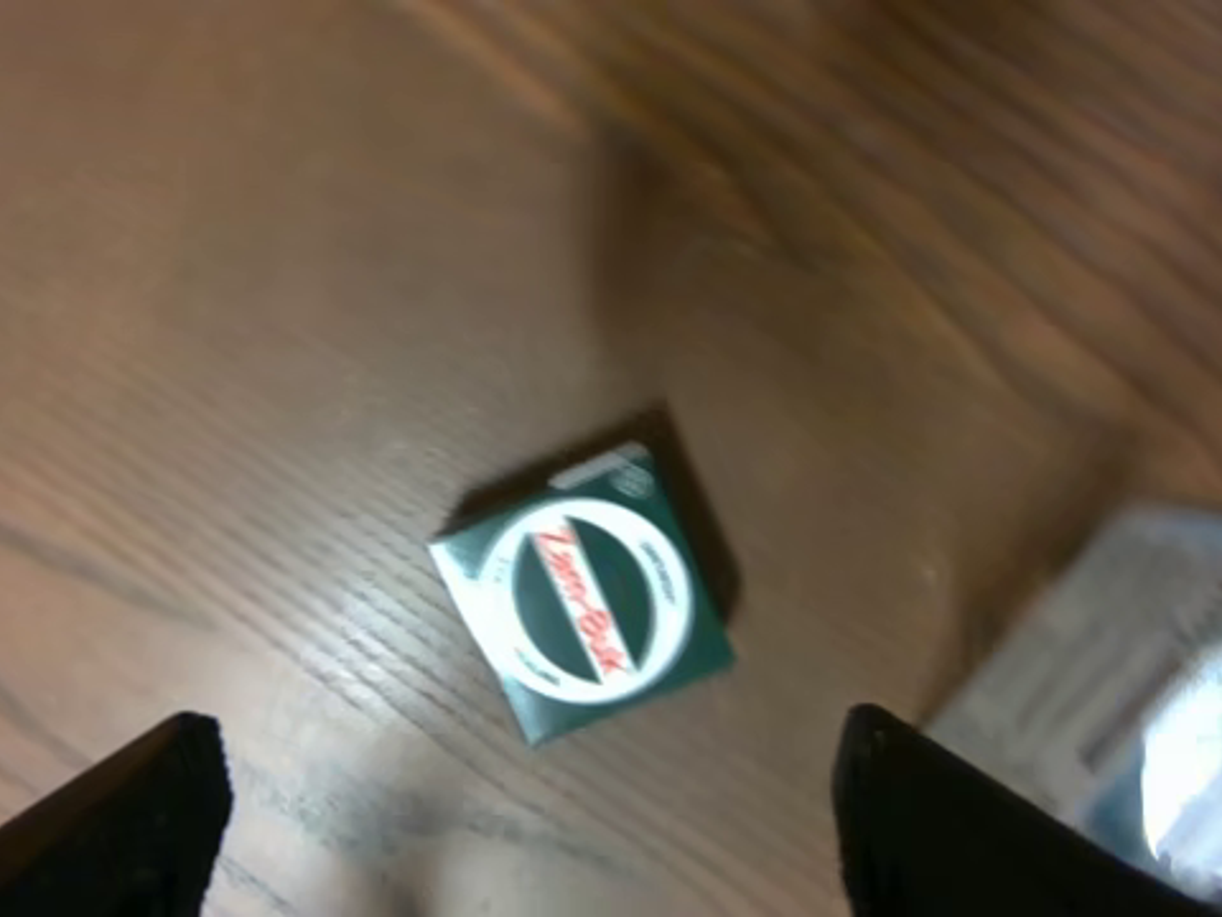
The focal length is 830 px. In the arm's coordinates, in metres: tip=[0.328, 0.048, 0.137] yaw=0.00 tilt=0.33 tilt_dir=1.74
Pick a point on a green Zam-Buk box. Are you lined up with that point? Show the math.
Green Zam-Buk box: pixel (568, 571)
Where the gripper would land: (533, 529)
Error right in the picture: about 0.010 m
Error up in the picture: about -0.012 m
Picture right, in the arm's axes = (cos(yaw), sin(yaw)) = (cos(0.00), sin(0.00)) = (1.000, 0.000)
Picture up, in the arm's axes = (-sin(yaw), cos(yaw)) = (0.000, 1.000)
Move = error right * picture right + error up * picture up = 0.010 * (1.000, 0.000) + (-0.012) * (0.000, 1.000) = (0.010, -0.012) m
New position = tip + move = (0.328, 0.048) + (0.010, -0.012) = (0.338, 0.036) m
Distance to move = sqrt(0.010^2 + (-0.012)^2) = 0.016 m
Lined up (within 0.02 m)? 0.016 < 0.02, so yes
